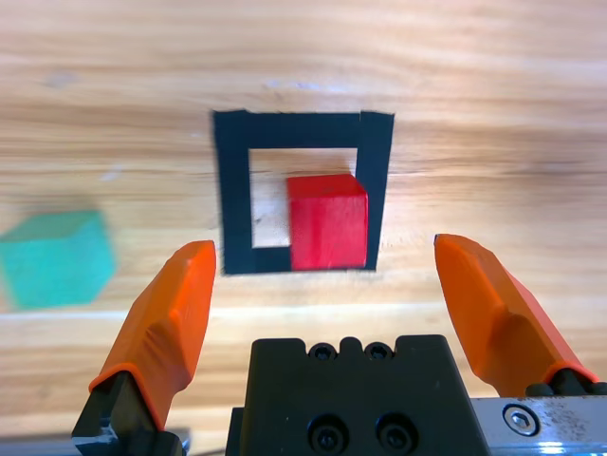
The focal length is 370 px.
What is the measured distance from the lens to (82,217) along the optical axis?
0.692 feet

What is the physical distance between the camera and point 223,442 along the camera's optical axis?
30.9 cm

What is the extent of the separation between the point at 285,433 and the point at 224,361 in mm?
229

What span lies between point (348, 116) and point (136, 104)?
0.116 meters

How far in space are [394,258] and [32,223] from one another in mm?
218

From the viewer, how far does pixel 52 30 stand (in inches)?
7.20

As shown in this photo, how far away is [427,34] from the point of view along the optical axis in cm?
19.6

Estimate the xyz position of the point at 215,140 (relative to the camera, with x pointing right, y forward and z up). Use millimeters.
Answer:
(-49, 210, 51)

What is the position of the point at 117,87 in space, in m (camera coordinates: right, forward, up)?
(-0.098, 0.196, 0.076)

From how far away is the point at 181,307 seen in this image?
0.333ft

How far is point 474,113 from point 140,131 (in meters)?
0.190

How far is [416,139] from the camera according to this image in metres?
0.219

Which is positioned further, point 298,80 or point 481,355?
point 298,80

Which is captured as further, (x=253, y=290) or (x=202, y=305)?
(x=253, y=290)

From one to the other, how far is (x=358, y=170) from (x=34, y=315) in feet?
0.766

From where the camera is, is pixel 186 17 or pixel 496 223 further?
pixel 496 223

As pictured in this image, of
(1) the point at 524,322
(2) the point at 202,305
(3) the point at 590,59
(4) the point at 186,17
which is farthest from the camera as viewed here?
(3) the point at 590,59

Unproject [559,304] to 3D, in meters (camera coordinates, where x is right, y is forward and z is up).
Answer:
(0.193, 0.278, -0.055)

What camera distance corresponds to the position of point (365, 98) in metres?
0.207

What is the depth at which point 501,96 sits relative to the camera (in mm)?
212

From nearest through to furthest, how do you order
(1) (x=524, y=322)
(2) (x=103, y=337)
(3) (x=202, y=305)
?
(1) (x=524, y=322), (3) (x=202, y=305), (2) (x=103, y=337)

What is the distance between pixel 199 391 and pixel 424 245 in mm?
200

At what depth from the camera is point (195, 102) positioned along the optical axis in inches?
7.93
